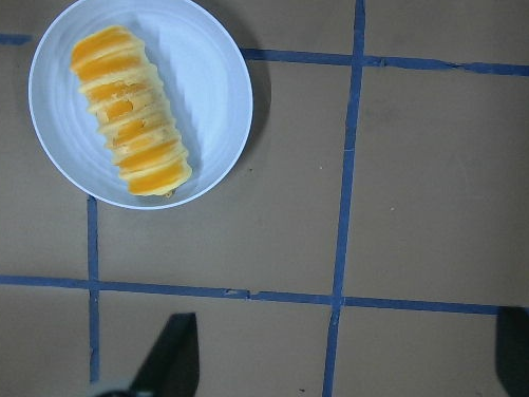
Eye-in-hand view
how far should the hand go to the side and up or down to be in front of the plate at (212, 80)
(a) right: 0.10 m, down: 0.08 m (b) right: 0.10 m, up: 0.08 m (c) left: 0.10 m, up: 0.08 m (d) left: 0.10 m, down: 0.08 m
(c) left: 0.10 m, up: 0.08 m
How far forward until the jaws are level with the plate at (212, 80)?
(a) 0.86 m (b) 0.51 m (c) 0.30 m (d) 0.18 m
(c) 0.30 m
